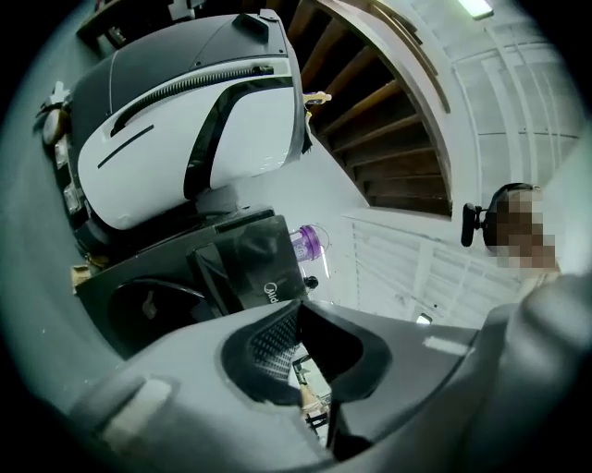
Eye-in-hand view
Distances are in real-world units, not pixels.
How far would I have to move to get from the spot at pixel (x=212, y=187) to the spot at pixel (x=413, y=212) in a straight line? 6.3 feet
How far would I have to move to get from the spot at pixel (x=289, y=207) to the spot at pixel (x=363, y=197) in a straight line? 3.8 feet
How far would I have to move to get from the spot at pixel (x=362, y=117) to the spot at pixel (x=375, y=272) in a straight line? 8.8 feet
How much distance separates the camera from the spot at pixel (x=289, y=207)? 5.9 feet
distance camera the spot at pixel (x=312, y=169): 5.6 feet
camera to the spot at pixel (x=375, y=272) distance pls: 8.6 feet
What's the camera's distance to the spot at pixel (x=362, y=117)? 3.4 feet
